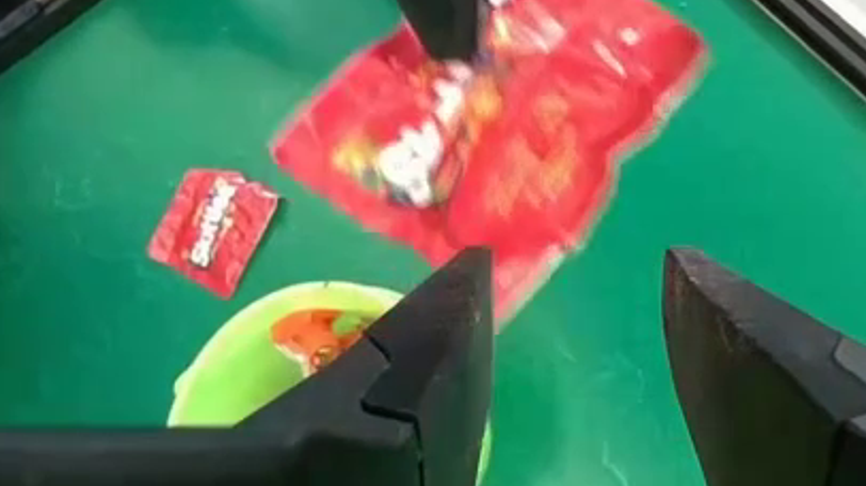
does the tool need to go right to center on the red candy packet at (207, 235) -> No
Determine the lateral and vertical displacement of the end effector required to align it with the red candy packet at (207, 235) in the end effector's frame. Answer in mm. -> Left by 234 millimeters, down by 156 millimeters
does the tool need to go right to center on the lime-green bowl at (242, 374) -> No
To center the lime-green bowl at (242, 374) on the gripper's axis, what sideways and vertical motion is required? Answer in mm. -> Left by 158 millimeters, down by 168 millimeters
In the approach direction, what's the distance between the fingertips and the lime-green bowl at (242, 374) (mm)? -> Approx. 200 millimeters
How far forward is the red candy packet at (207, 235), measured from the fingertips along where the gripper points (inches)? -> Approx. 13.3 inches
